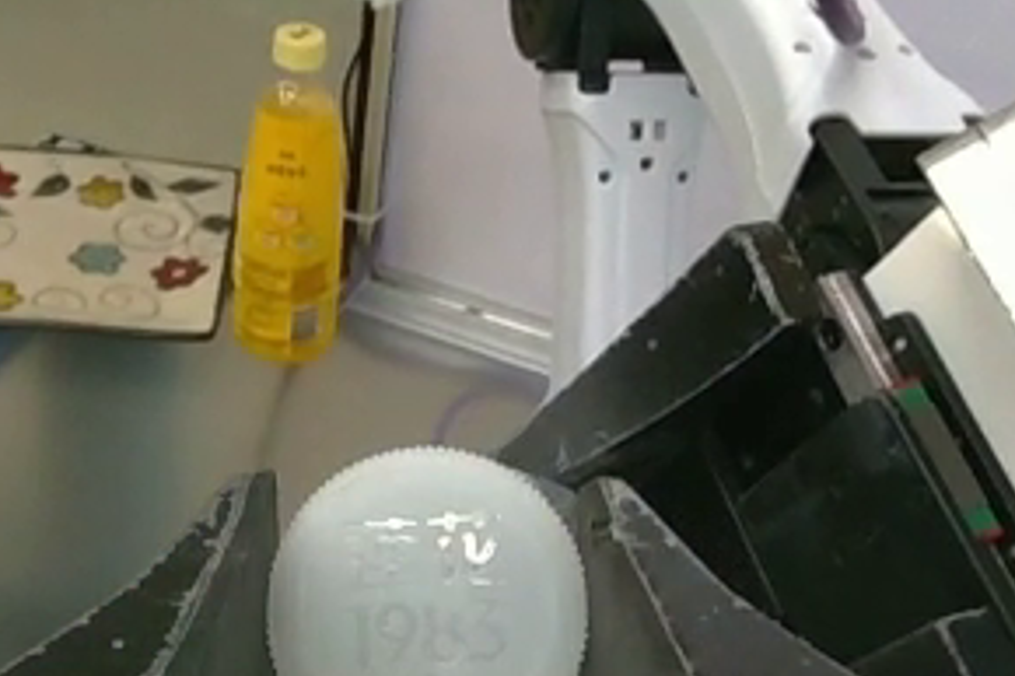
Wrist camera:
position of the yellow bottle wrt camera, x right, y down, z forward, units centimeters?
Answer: (-9.0, -10.4, 81.6)
